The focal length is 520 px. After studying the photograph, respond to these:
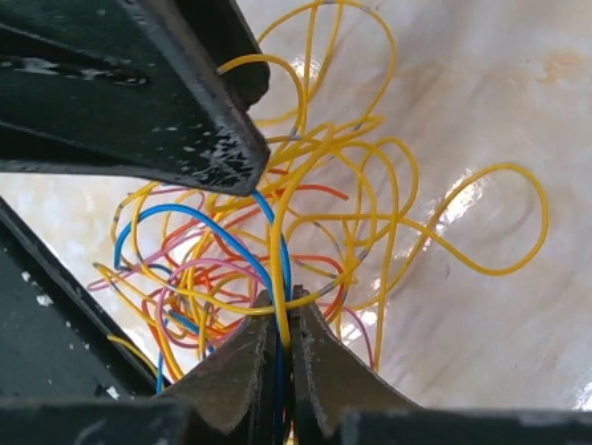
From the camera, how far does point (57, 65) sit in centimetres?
9.6

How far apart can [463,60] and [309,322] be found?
0.134 metres

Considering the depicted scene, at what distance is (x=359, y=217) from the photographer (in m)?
0.214

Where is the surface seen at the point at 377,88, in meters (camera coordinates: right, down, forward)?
(0.033, -0.054, 0.212)

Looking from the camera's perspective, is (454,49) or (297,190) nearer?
(454,49)

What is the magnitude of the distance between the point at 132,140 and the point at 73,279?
0.190 m

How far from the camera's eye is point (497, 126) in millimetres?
194

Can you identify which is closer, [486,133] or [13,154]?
[13,154]

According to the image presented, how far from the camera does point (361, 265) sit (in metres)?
0.213

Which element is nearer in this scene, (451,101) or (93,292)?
(451,101)

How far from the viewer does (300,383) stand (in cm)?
8.3

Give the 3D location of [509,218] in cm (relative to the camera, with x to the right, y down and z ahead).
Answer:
(7.9, -0.1, 19.2)

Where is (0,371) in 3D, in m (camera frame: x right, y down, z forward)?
(-0.164, 0.082, 0.286)

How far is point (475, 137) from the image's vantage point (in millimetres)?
197

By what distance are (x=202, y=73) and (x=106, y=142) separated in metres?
0.026

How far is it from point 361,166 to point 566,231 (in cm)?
8.0

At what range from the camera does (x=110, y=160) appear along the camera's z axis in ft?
0.366

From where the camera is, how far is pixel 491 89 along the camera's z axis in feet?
0.640

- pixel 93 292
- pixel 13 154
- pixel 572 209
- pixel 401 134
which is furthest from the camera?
pixel 93 292

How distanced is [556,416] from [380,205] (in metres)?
0.179

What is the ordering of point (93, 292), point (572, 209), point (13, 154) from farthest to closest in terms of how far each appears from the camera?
point (93, 292), point (572, 209), point (13, 154)

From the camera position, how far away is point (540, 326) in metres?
0.188

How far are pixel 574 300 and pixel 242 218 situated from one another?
135 mm
